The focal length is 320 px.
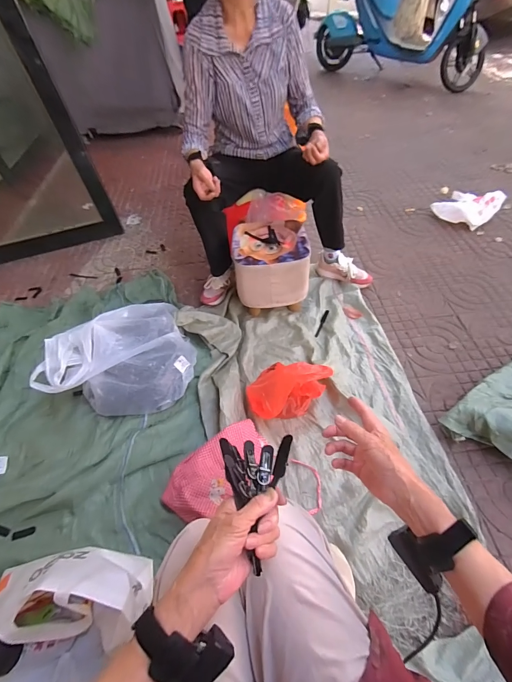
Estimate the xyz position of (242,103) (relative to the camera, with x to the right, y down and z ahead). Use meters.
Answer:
(-0.041, -0.736, 1.037)

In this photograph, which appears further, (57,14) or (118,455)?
(57,14)

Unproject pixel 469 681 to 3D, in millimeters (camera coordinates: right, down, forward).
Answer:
(390, 623, 555)

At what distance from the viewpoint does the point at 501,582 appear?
0.298 meters

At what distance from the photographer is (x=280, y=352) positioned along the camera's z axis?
109.3 centimetres

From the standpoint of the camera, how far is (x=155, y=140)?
2.315 m

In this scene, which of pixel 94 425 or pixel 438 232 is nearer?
pixel 94 425

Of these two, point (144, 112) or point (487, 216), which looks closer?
point (487, 216)

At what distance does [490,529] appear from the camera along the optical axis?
2.378 ft

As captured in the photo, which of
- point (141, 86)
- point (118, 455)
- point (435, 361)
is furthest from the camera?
point (141, 86)

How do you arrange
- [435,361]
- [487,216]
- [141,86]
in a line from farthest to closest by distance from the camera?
[141,86] > [487,216] > [435,361]

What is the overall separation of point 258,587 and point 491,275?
135.4 cm

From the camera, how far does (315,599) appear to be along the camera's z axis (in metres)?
0.350

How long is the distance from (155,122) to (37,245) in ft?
4.603

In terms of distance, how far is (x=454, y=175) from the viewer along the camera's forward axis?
1725 mm

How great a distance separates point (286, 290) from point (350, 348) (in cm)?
29.0

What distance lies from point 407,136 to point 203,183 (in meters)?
1.712

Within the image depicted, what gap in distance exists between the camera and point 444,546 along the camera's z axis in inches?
13.12

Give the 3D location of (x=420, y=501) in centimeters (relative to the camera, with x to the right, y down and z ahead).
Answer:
(19.1, 18.7, 36.3)

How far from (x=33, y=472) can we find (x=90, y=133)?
2354 mm

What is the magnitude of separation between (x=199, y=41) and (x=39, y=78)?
577mm

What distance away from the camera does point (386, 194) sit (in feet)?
5.336

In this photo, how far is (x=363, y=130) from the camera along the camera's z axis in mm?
2187
